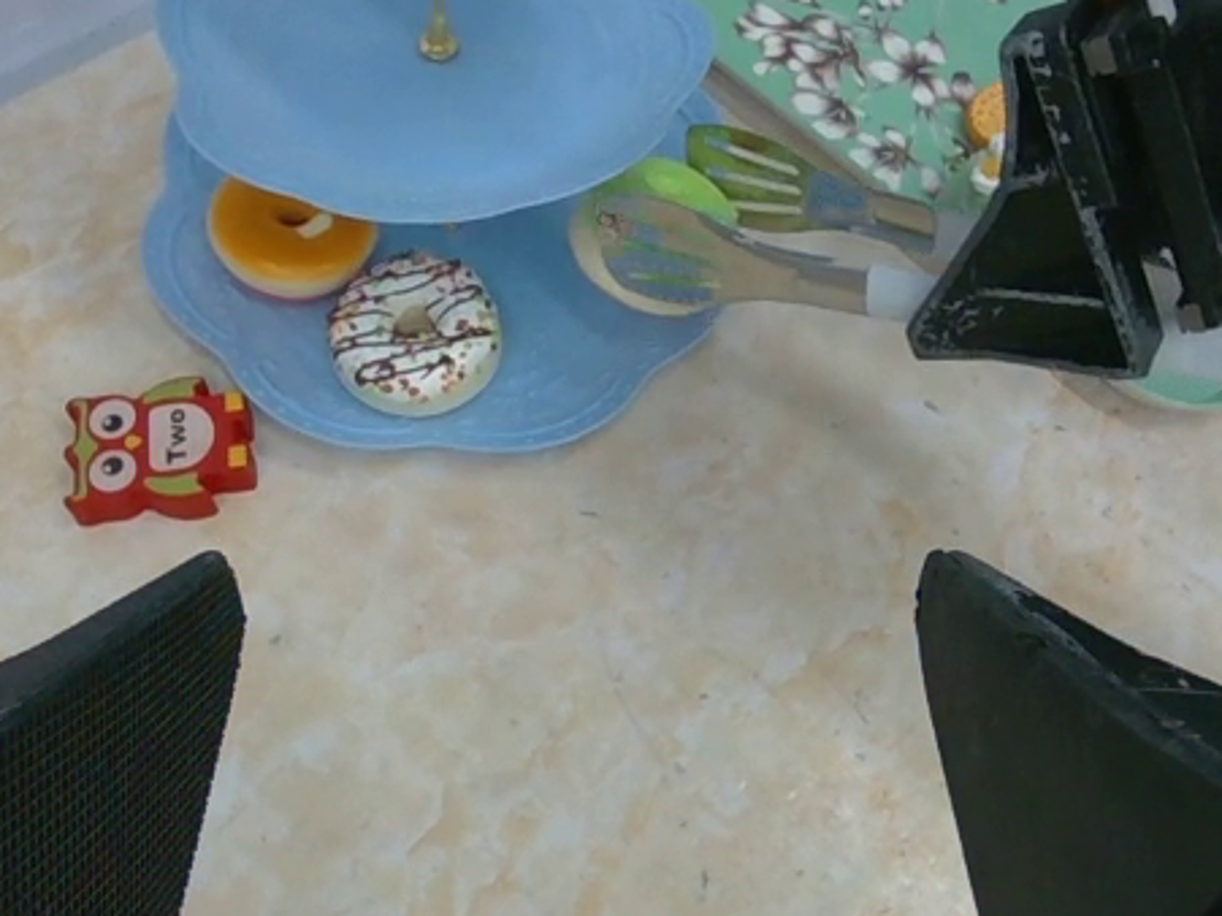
**Would sliding the small red toy at 163,445 leftward in the image start closing the horizontal gap to the white chocolate-striped donut at 410,323?**
no

**Dragging a cursor across the photo from the right edge to the left edge, which would it pass first, the small red toy at 163,445 or the white chocolate-striped donut at 410,323?**
the white chocolate-striped donut

**Which half of the frame is the worse place to drop a tool that must not touch the orange donut at 291,247, right or left?**
left

